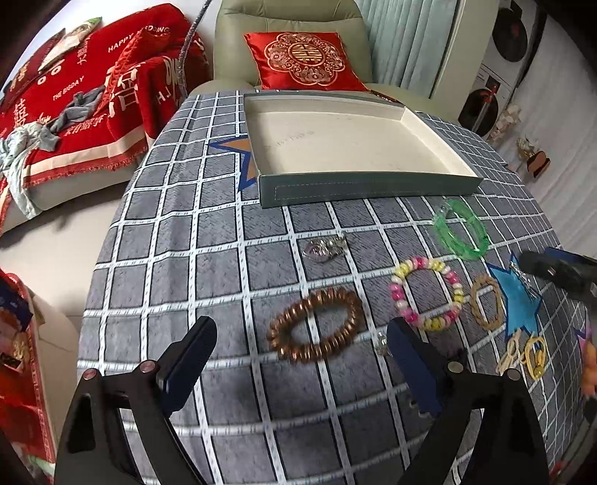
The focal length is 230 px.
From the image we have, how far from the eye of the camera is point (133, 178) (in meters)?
0.198

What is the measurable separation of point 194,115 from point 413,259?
1.220 ft

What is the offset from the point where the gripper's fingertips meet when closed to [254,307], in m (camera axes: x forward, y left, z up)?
(0.016, 0.030, 0.001)

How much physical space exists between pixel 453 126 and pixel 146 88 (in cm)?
90.5

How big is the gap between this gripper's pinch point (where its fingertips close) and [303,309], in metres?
0.009

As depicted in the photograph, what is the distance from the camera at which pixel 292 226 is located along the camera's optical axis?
185mm

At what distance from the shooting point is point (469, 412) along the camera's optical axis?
0.042 meters

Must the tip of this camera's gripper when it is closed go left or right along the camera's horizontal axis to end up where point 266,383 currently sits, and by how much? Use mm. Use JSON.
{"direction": "left", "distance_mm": 20}

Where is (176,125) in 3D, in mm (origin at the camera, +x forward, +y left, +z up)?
(264, 185, 192)

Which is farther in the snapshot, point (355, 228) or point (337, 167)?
point (337, 167)

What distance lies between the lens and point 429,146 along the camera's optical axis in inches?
12.06

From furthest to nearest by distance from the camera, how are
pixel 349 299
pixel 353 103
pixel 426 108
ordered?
pixel 426 108 > pixel 353 103 > pixel 349 299

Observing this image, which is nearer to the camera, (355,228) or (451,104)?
(355,228)

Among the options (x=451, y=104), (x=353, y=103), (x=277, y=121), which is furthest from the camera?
(x=451, y=104)

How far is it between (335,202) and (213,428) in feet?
0.664

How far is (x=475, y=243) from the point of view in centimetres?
20.2

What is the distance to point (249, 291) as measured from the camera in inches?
5.95

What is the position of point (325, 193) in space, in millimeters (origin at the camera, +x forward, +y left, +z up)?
(194, -21, 53)

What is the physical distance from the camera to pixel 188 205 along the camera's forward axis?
0.618 feet

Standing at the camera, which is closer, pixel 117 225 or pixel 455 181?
pixel 117 225

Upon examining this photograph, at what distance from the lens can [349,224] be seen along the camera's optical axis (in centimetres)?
19.3

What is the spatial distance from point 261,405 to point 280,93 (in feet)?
1.199

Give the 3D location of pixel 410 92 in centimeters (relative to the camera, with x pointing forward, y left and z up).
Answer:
(73.4, -47.9, 71.1)

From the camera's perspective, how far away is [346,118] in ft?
1.027

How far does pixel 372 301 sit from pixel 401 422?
0.090 meters

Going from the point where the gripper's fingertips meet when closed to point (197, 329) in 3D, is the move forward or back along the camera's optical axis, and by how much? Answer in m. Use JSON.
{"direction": "back", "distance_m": 0.039}

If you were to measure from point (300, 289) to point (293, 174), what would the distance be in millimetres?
85
